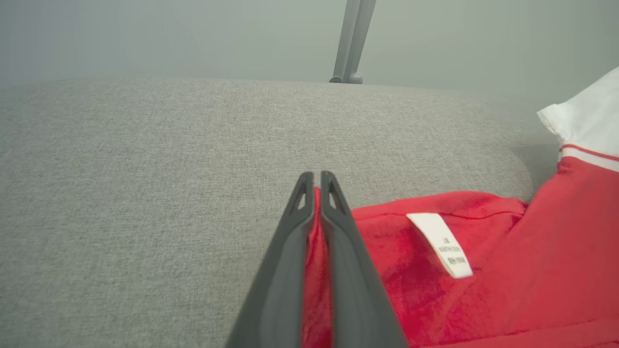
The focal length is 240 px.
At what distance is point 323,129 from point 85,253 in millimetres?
198

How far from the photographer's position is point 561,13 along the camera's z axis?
602mm

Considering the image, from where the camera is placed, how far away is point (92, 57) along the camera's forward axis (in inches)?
19.18

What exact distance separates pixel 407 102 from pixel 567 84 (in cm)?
92.7

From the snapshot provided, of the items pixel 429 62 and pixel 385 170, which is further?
pixel 429 62

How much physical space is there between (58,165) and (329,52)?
21.84 inches

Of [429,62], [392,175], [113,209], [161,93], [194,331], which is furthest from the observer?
[429,62]

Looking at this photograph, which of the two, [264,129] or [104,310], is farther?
[264,129]

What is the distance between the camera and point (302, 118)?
24.5 cm

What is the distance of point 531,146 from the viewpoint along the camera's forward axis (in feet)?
0.851

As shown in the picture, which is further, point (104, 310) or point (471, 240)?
point (471, 240)

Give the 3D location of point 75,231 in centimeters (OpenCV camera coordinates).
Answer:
(-14.4, 4.1, 13.6)

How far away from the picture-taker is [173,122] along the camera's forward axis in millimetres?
217

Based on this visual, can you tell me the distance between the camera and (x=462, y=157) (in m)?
0.228

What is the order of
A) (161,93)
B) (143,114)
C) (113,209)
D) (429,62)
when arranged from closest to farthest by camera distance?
(113,209) < (143,114) < (161,93) < (429,62)

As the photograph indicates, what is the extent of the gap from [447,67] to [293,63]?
0.450 meters

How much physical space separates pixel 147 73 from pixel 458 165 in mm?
643

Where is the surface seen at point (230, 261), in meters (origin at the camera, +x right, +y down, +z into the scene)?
(-0.047, 0.057, 0.136)

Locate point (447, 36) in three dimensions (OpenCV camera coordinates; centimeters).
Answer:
(36.2, -34.0, 61.0)

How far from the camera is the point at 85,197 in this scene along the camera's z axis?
153 millimetres

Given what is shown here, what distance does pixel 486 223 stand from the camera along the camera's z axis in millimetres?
160

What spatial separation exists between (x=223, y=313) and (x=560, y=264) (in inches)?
8.39

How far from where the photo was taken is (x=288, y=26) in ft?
1.721
